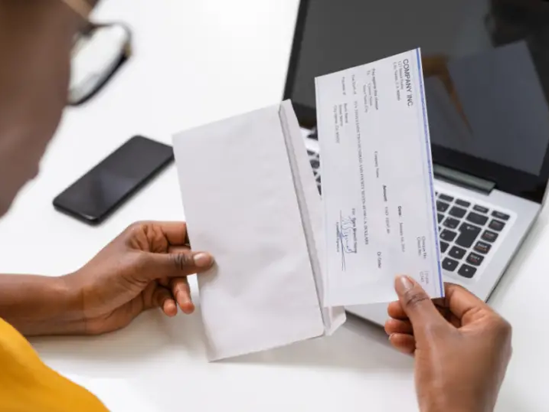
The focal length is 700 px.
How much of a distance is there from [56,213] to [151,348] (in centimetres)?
26

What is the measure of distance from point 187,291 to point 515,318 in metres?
0.33

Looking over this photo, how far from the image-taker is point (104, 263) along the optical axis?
0.72 meters

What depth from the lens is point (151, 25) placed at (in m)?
1.25

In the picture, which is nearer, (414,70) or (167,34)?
(414,70)

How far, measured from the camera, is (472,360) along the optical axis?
588mm

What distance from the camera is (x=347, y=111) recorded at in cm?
64

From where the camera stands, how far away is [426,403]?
0.59 m

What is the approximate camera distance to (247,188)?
0.71 metres

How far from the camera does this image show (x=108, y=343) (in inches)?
27.3

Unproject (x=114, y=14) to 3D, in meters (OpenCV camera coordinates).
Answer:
(-0.30, -0.36, 1.29)

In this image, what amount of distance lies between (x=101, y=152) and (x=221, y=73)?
0.26 m

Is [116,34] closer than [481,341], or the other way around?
[481,341]

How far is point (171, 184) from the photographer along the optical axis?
35.4 inches

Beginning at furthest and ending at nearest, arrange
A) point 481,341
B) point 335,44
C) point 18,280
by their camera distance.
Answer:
point 335,44 → point 18,280 → point 481,341

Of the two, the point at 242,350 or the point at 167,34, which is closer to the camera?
the point at 242,350

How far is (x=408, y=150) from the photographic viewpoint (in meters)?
0.61

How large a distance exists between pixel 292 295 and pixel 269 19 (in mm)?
707

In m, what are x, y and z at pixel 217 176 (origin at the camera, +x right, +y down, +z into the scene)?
(-0.06, -0.03, 0.72)

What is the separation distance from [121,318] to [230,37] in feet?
2.12

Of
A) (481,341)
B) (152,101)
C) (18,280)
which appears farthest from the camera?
(152,101)

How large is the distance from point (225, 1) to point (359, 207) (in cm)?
80

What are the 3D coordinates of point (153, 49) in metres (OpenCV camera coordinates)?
(-0.21, -0.27, 1.19)
